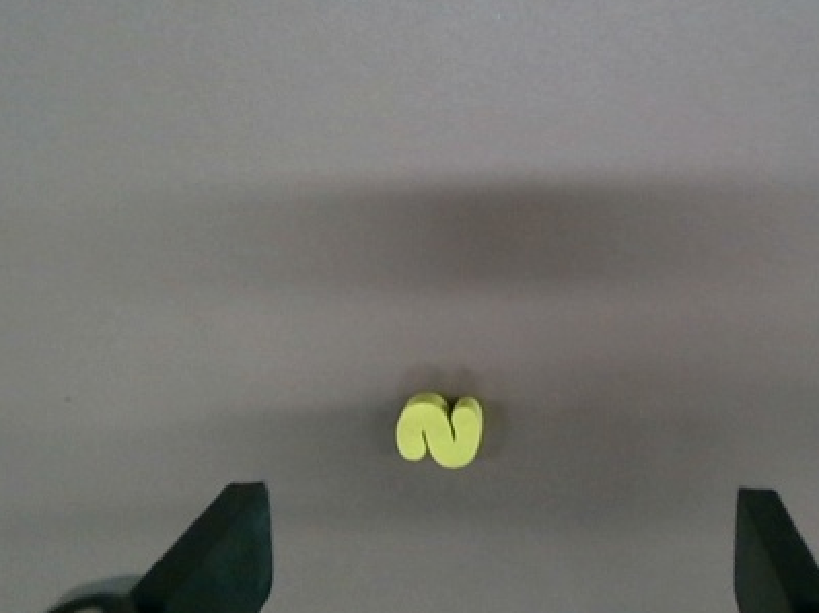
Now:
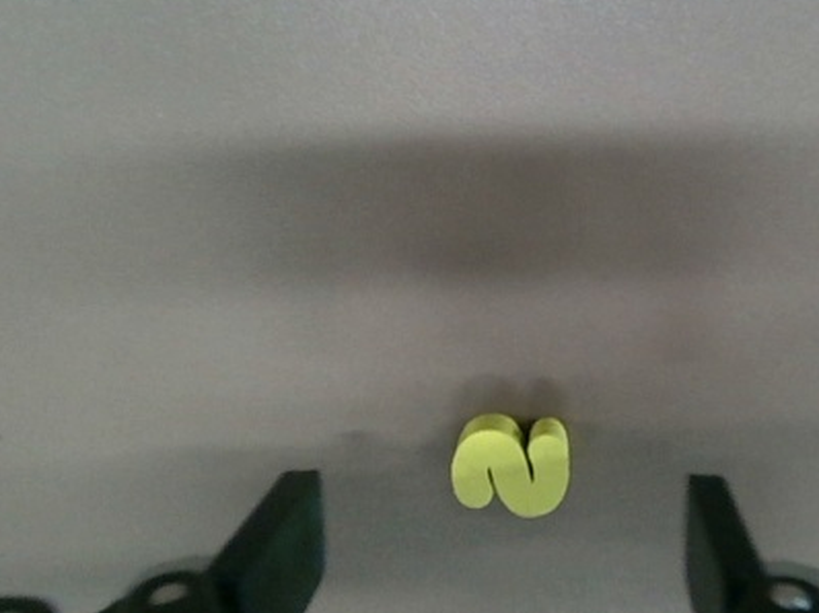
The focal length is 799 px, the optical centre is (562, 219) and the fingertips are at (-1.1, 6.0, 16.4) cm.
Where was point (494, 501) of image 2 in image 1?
[427, 455]
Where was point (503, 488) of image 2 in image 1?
[435, 445]
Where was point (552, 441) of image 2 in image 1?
[469, 412]
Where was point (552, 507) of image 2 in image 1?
[468, 460]
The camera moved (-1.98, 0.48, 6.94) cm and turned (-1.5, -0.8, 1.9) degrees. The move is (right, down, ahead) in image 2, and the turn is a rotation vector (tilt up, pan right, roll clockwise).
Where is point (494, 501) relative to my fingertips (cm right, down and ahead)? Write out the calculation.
Same point in image 1: (427, 455)
Lens distortion: small
Corrected for the turn = (427, 455) rotated by (1.5, 0.8, -1.9) degrees = (447, 436)
Parallax in y = 436 − 501 = -65 px
Pixels from centre = 436 − 219 = 217 px
Depth = (focal length × move down − pixels from centre × move ahead) / parallax = (799 × 0.48 − 217 × 6.94) / (-65) = (383.52 − 1505.98) / (-65) = -1122.46 / (-65) = 17.3 cm
Right of the camera = (x − centre x) × depth / focal length = (494 − 562) × 17.3 / 799 = -1.5 cm
Down from the camera = (y − centre y) × depth / focal length = (501 − 219) × 17.3 / 799 = 6.1 cm
From the fingertips = (right, down, depth) − fingertips = (-1.5, 6.1, 17.3) − (-1.1, 6.0, 16.4) = (-0.4, 0.1, 0.9) cm
Is that point where the fingertips would close? maybe
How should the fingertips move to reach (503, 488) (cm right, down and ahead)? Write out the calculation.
Same point in image 1: (435, 445)
Lens distortion: small
Corrected for the turn = (435, 445) rotated by (1.5, 0.8, -1.9) degrees = (454, 426)
Parallax in y = 426 − 488 = -62 px
Pixels from centre = 426 − 219 = 207 px
Depth = (focal length × move down − pixels from centre × move ahead) / parallax = (799 × 0.48 − 207 × 6.94) / (-62) = (383.52 − 1436.58) / (-62) = -1053.06 / (-62) = 17.0 cm
Right of the camera = (x − centre x) × depth / focal length = (503 − 562) × 17.0 / 799 = -1.3 cm
Down from the camera = (y − centre y) × depth / focal length = (488 − 219) × 17.0 / 799 = 5.7 cm
From the fingertips = (right, down, depth) − fingertips = (-1.3, 5.7, 17.0) − (-1.1, 6.0, 16.4) = (-0.2, -0.3, 0.6) cm
Is that point where the fingertips would close? maybe
